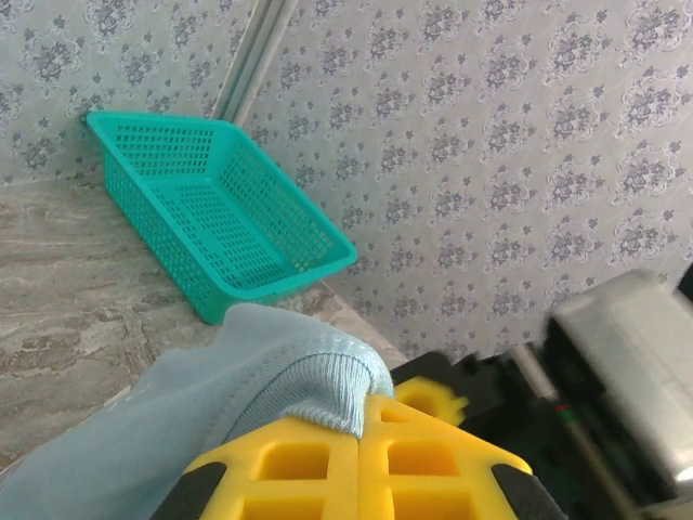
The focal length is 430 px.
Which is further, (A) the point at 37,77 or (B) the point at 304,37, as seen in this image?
(B) the point at 304,37

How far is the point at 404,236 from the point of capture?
72.0 cm

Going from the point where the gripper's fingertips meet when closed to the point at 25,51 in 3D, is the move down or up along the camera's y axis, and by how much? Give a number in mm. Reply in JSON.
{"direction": "up", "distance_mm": 263}

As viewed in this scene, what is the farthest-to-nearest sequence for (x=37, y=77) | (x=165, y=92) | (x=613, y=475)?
(x=165, y=92), (x=37, y=77), (x=613, y=475)

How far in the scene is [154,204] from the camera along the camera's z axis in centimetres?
49.2

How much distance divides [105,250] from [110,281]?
0.171 feet

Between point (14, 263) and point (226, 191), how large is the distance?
355 millimetres

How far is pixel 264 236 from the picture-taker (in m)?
0.73

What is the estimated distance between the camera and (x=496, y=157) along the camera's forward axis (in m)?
0.62

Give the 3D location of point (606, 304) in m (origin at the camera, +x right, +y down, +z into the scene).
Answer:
(0.058, 0.010, 0.096)

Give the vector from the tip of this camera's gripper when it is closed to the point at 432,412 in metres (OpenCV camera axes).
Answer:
(0.026, 0.016, 0.049)

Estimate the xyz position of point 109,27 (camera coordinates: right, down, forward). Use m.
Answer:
(-0.295, -0.284, 0.513)

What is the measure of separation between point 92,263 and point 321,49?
1.540 feet

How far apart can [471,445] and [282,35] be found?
2.523 ft

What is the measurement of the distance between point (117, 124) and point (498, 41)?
53.2 centimetres

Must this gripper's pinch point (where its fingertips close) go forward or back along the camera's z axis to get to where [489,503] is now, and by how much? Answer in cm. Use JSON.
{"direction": "back", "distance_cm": 3.8}

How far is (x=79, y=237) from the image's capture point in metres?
0.53

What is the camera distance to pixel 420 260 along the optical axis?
718 millimetres

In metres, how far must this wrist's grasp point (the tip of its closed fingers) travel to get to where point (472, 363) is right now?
0.07

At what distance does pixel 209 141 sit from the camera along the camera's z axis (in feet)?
2.38

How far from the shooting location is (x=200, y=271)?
479 mm

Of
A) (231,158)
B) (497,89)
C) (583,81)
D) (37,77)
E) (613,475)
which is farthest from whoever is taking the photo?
(231,158)

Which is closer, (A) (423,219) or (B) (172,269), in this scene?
(B) (172,269)

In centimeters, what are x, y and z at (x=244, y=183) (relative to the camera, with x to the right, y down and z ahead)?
(-18.8, -13.4, 74.0)

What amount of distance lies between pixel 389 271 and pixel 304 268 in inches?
6.05

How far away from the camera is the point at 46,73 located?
1.608ft

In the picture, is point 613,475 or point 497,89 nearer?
point 613,475
